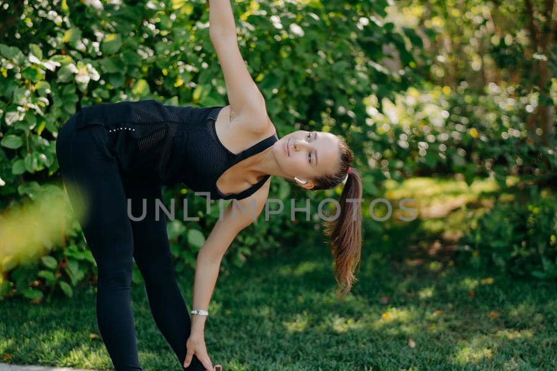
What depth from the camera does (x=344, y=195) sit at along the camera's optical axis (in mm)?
3255

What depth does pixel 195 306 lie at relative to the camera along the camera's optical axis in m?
3.19

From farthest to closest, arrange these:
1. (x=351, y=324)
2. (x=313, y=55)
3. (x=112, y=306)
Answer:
1. (x=313, y=55)
2. (x=351, y=324)
3. (x=112, y=306)

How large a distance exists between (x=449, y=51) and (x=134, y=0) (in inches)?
244

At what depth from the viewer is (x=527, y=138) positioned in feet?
18.8

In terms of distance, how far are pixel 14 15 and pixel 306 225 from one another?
2953 mm

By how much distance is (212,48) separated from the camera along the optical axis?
5.34 m

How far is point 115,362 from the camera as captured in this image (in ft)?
10.0

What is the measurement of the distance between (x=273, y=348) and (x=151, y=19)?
7.10ft

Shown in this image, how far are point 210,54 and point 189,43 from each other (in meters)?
0.19

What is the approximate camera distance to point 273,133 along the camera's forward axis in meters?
3.00

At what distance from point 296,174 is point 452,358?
1363 mm

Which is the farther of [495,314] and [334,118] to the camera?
[334,118]

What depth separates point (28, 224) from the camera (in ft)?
16.0

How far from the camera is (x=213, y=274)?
3206 mm

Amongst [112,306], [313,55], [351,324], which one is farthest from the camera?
[313,55]

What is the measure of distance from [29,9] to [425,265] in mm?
2956

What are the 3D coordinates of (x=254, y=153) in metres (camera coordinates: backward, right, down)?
(-2.94, -0.08, -0.11)

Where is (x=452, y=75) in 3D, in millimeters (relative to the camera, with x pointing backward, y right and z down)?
(-10525, 2070, -1309)

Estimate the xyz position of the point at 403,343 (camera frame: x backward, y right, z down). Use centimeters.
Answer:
(-413, 59, 74)

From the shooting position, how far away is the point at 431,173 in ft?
33.2

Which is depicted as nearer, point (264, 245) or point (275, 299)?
point (275, 299)

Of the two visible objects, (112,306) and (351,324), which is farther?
(351,324)
